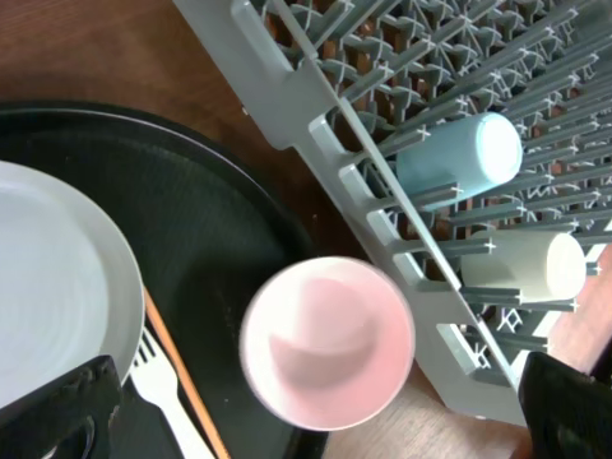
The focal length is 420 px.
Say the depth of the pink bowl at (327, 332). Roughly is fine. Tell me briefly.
It's about 0.31 meters away.
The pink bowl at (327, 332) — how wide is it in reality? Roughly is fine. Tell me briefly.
0.12 meters, roughly.
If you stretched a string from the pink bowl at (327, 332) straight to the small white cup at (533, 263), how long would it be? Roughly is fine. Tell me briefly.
My estimate is 0.18 meters.
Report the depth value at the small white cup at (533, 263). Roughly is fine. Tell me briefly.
Close to 0.35 meters.
